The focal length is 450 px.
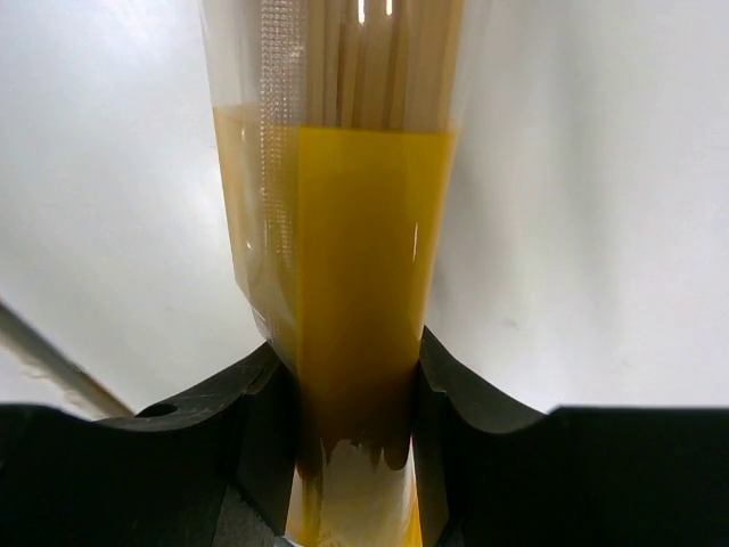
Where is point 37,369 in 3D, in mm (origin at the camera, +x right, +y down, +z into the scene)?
(-159, 47, 208)

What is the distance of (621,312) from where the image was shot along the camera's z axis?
0.202 m

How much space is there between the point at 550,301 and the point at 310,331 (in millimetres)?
132

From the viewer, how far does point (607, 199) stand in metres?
0.167

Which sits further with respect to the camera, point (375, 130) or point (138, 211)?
point (138, 211)

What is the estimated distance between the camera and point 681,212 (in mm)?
172

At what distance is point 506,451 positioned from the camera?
0.045 meters

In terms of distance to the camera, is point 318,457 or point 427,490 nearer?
point 427,490

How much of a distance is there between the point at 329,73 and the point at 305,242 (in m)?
0.034

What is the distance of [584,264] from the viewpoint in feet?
0.608

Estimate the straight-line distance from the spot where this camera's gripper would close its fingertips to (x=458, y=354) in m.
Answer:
0.083

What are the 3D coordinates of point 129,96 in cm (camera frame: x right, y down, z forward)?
(-7.8, -5.5, 14.0)

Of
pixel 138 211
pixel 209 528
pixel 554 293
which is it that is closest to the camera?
pixel 209 528

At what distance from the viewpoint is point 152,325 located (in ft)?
0.645

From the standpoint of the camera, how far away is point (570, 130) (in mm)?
151

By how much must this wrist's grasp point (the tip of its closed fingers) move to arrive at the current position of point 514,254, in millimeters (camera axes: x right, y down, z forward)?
(62, -25, 32)

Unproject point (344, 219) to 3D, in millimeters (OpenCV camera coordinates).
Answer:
(-6, -10, 92)

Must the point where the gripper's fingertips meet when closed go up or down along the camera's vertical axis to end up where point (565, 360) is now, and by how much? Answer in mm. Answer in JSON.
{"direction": "down", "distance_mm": 26}

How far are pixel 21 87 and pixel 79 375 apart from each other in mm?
136

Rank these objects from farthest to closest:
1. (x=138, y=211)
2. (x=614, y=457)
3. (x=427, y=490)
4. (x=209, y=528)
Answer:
(x=138, y=211) > (x=427, y=490) > (x=209, y=528) > (x=614, y=457)

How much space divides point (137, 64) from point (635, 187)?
0.175m

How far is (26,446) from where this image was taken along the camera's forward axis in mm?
33

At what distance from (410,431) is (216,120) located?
0.111 m

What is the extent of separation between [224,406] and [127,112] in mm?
115

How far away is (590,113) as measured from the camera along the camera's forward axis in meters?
0.148

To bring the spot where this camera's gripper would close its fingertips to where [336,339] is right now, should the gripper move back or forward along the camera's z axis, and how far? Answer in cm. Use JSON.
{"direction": "back", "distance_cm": 4.8}

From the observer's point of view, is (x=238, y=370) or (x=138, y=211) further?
(x=138, y=211)
